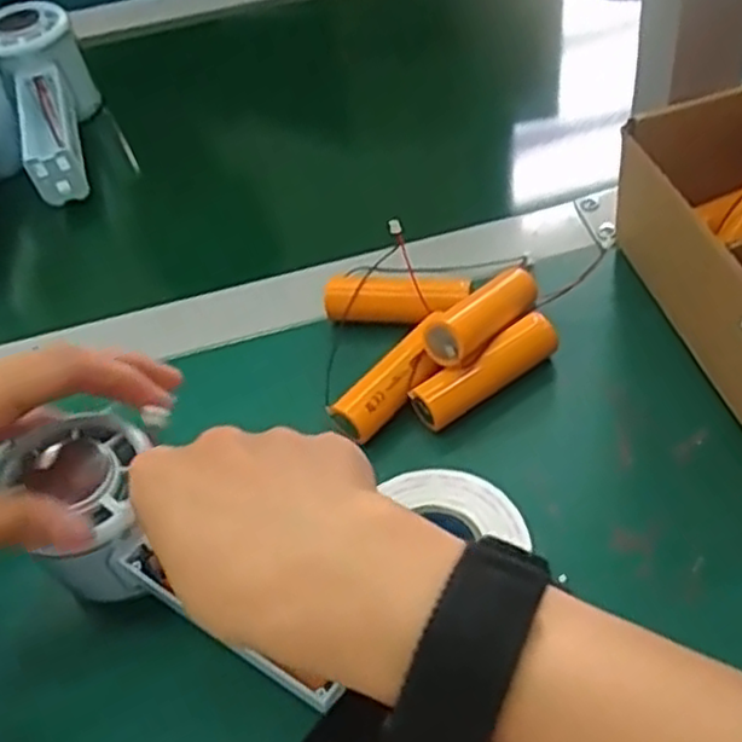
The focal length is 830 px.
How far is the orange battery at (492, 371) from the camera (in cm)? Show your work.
Edge pixels: (417, 416), (553, 325)
Actual size ≈ 7.5 cm
Size in the image = √((553 - 417)² + (416 - 325)²) = 164 px
Distance from the camera = focal length × actual size / size in the image = 830 × 7.5 / 164 = 38.0 cm
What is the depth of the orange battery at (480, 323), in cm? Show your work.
Edge pixels: (429, 356), (533, 276)
Actual size ≈ 6.1 cm
Size in the image = √((533 - 429)² + (356 - 276)²) = 131 px
Distance from the camera = focal length × actual size / size in the image = 830 × 6.1 / 131 = 38.6 cm
